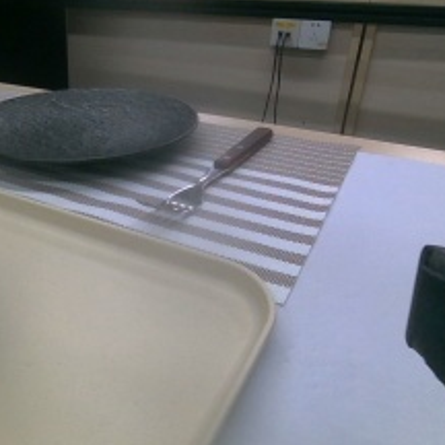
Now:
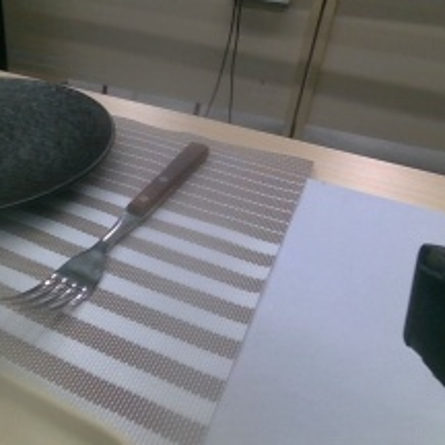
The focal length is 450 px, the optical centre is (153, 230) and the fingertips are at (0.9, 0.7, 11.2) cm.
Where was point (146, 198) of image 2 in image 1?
[229, 157]
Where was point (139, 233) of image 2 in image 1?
[225, 180]
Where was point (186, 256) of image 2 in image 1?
[264, 193]
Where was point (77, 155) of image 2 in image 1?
[170, 131]
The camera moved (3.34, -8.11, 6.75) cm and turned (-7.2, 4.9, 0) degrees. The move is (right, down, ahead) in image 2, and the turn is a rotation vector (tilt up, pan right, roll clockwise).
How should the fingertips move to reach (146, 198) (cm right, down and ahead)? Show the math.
In image 1: (229, 157)
Lens distortion: small
With the camera's turn undone = (229, 157) rotated by (7.2, -4.9, 0) degrees = (191, 99)
Disparity in y = 99 - 198 = -99 px
Pixels from centre = 99 - 230 = -131 px
Depth = (focal length * move down - pixels from centre * move ahead) / disparity = (450 * (-8.11) - (-131) * 6.75) / (-99) = (-3649.5 - (-884.25)) / (-99) = -2765.25 / (-99) = 27.9 cm
Right of the camera = (x - centre x) * depth / focal length = (146 - 153) * 27.9 / 450 = -0.4 cm
Down from the camera = (y - centre y) * depth / focal length = (198 - 230) * 27.9 / 450 = -2.0 cm
Offset = (right, down, depth) - fingertips = (-0.4, -2.0, 27.9) - (0.9, 0.7, 11.2) = (-1.3, -2.7, 16.7) cm
Between the fingers? no
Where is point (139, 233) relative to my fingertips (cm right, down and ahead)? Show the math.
In image 1: (225, 180)
Lens distortion: small
With the camera's turn undone = (225, 180) rotated by (7.2, -4.9, 0) degrees = (187, 122)
Disparity in y = 122 - 233 = -111 px
Pixels from centre = 122 - 230 = -108 px
Depth = (focal length * move down - pixels from centre * move ahead) / disparity = (450 * (-8.11) - (-108) * 6.75) / (-111) = (-3649.5 - (-729)) / (-111) = -2920.5 / (-111) = 26.3 cm
Right of the camera = (x - centre x) * depth / focal length = (139 - 153) * 26.3 / 450 = -0.8 cm
Down from the camera = (y - centre y) * depth / focal length = (233 - 230) * 26.3 / 450 = 0.2 cm
Offset = (right, down, depth) - fingertips = (-0.8, 0.2, 26.3) - (0.9, 0.7, 11.2) = (-1.7, -0.5, 15.1) cm
Between the fingers? no
